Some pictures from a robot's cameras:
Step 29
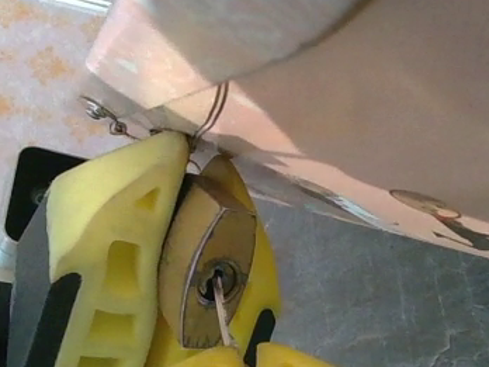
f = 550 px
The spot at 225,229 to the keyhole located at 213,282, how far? 1.2 centimetres
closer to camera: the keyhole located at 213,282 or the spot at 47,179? The keyhole located at 213,282
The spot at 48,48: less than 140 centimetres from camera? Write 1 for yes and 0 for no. 1
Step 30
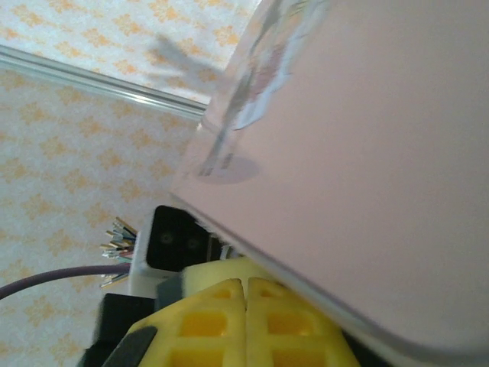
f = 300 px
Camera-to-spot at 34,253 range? 63.3 centimetres
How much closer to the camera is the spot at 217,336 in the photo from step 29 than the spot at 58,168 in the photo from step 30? 56.8 centimetres
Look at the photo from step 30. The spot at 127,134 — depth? 77.1 centimetres
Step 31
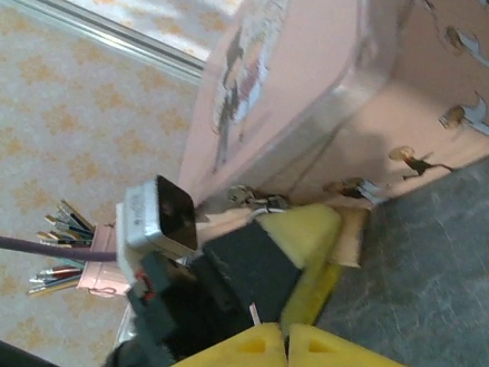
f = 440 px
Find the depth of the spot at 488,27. 20.0 centimetres
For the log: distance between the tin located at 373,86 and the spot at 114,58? 78.1 centimetres
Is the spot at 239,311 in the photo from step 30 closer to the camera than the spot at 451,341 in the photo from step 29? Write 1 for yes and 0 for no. 1
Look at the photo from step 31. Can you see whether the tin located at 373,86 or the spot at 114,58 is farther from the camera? The spot at 114,58
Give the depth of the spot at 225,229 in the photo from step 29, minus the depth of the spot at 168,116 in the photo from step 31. -76.0 centimetres
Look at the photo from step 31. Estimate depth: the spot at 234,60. 31.4 centimetres
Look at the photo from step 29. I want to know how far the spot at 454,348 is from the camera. 18.5 centimetres
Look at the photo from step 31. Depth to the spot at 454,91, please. 16.8 centimetres
